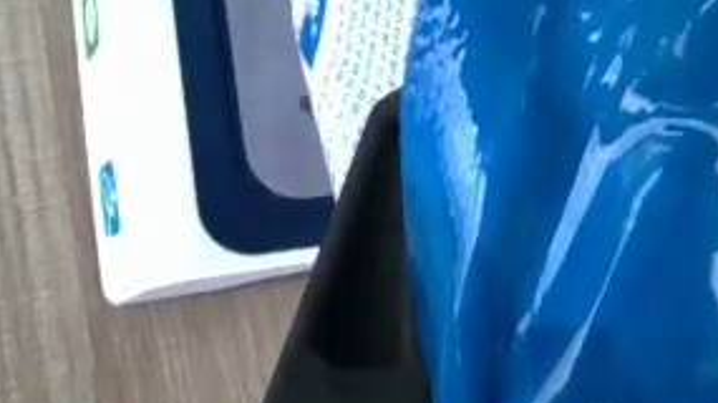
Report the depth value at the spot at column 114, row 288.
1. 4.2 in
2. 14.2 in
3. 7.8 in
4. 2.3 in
3
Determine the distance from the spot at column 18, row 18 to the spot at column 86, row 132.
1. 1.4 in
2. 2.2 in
1
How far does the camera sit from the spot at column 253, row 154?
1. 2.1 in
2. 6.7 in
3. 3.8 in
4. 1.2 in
2
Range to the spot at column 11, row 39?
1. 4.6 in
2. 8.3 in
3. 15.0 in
2
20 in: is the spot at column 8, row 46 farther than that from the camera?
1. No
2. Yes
1
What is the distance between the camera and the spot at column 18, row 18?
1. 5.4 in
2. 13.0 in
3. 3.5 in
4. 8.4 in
4
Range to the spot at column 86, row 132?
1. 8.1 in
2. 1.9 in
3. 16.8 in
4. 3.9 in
1
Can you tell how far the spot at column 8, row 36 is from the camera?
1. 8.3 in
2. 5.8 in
1
